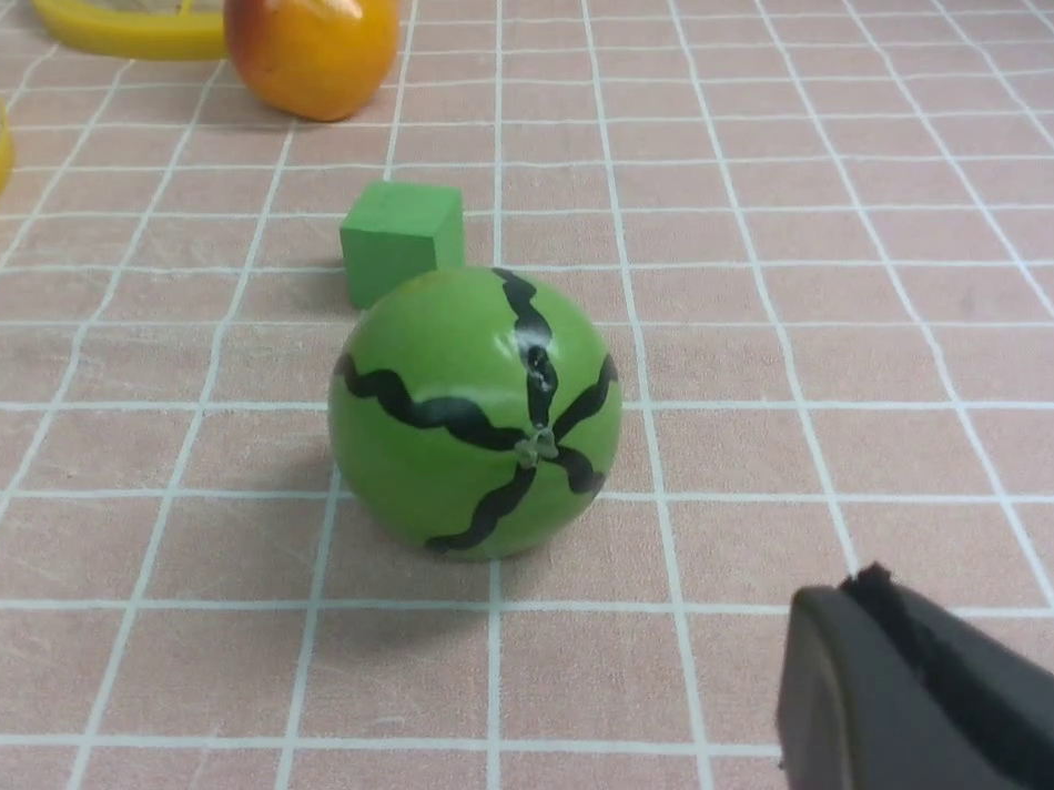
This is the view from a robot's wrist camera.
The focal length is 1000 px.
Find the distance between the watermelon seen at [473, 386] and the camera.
0.228 m.
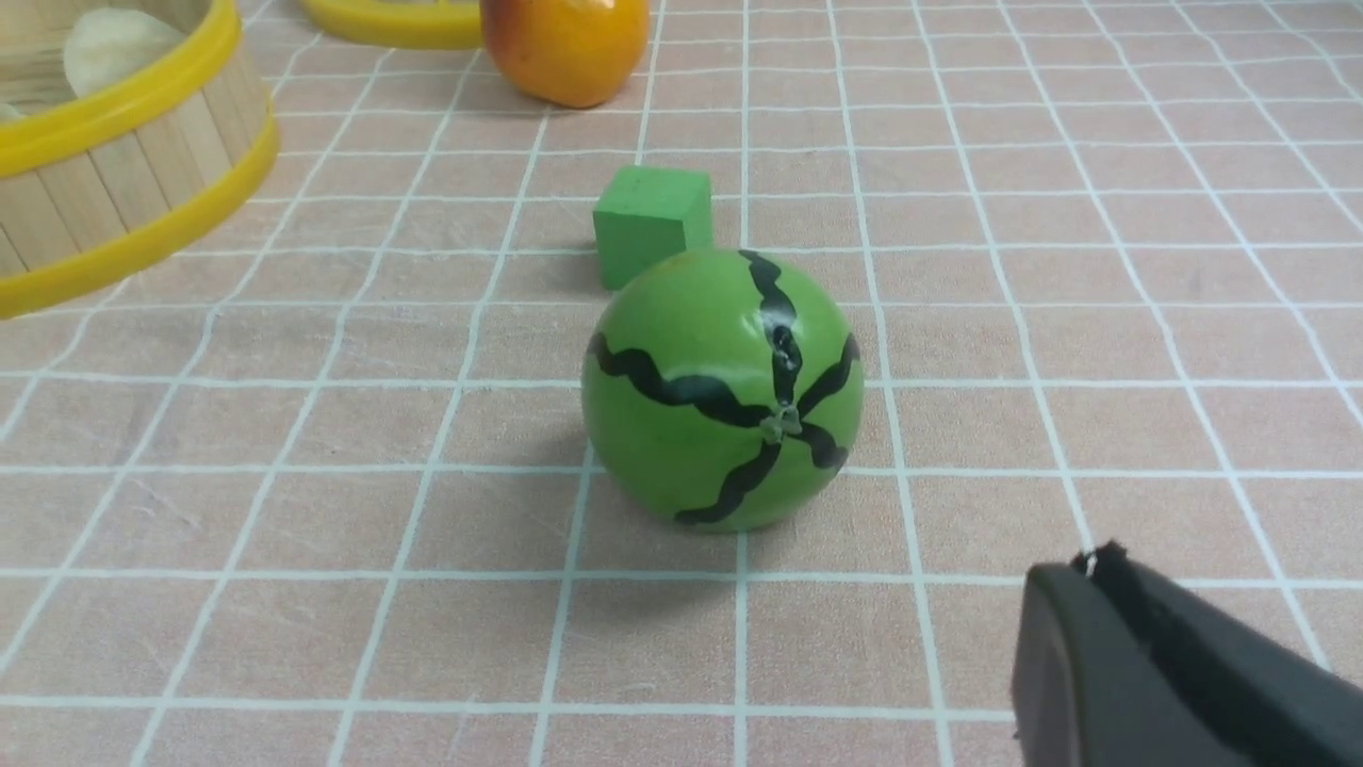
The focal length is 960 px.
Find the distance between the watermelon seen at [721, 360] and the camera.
0.227 m.
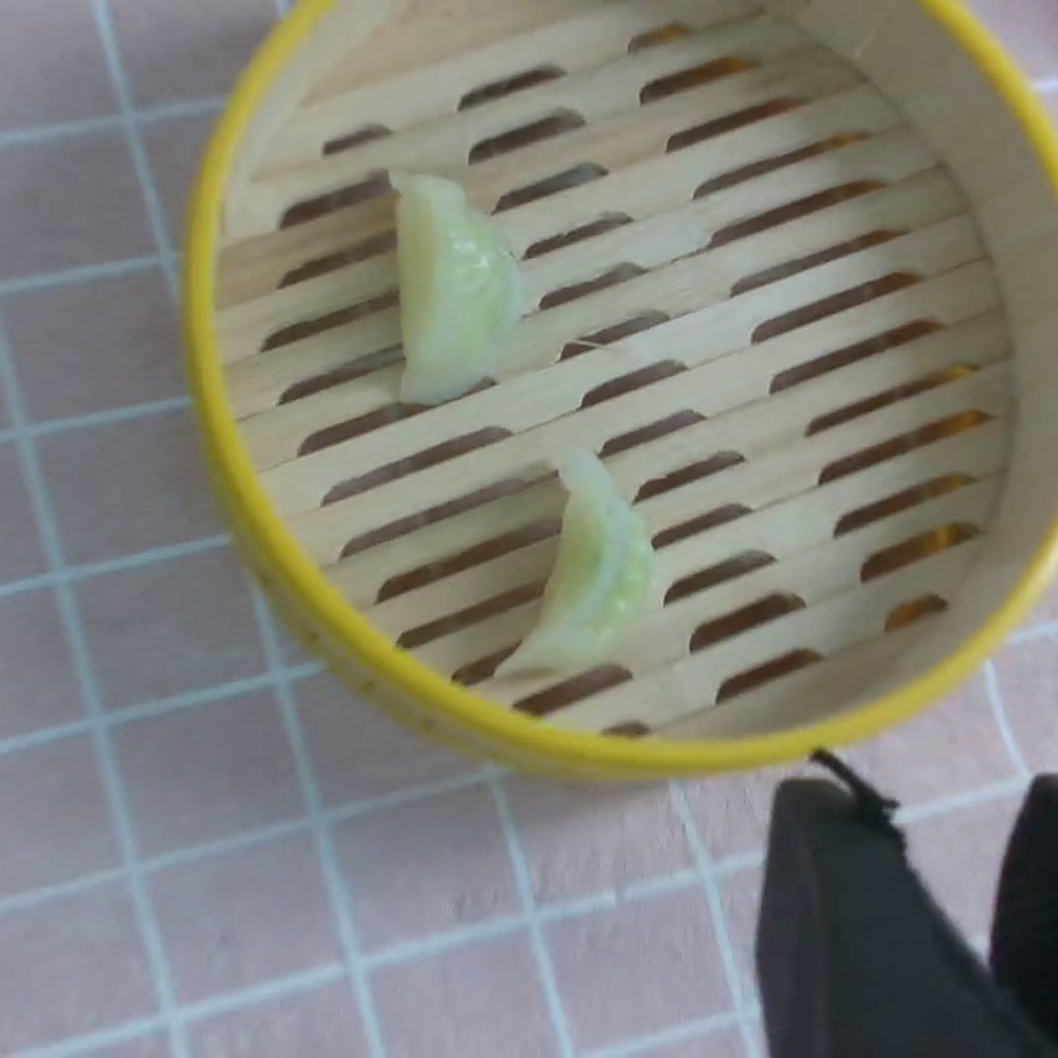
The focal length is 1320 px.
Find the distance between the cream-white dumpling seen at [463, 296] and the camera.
0.324 m.
